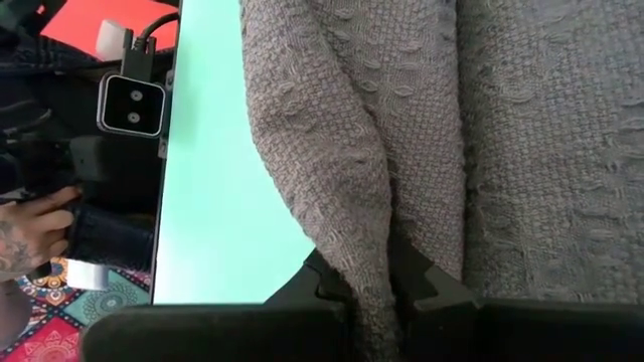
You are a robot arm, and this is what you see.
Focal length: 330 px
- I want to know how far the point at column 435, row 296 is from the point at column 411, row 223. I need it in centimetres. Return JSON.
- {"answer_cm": 5.0}
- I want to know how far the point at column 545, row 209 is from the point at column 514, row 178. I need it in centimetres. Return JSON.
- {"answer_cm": 1.3}
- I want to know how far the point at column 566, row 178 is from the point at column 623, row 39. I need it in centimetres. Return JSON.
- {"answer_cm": 4.4}
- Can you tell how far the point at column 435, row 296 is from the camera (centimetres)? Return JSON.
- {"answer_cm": 6.1}
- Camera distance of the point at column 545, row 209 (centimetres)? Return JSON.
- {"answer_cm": 10.3}
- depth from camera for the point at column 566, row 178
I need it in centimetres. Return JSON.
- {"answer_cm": 10.0}
